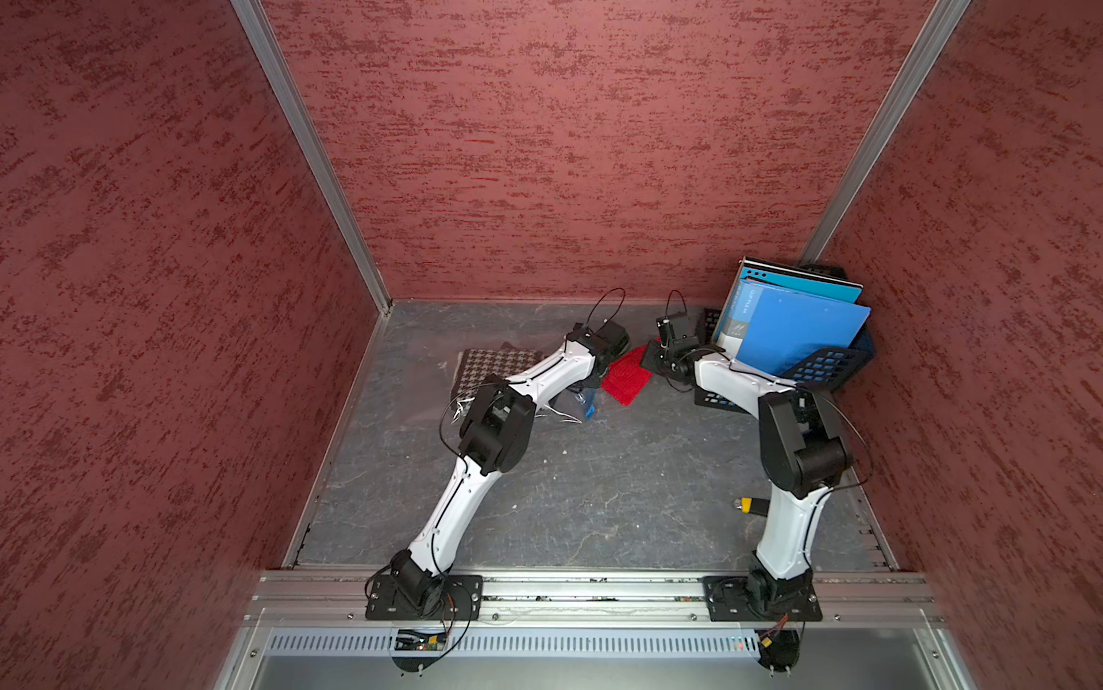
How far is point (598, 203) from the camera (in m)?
1.00
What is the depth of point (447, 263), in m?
1.16
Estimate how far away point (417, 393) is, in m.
1.03
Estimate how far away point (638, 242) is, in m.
1.09
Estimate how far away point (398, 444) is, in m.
0.95
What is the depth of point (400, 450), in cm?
93.7
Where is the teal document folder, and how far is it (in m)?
(751, 271), 0.876 m
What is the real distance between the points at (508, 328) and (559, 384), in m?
0.52
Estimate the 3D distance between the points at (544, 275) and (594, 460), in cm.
53.1
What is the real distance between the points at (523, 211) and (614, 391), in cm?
49.5
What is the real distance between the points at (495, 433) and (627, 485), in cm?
39.5
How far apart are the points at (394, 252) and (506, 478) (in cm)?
67.4
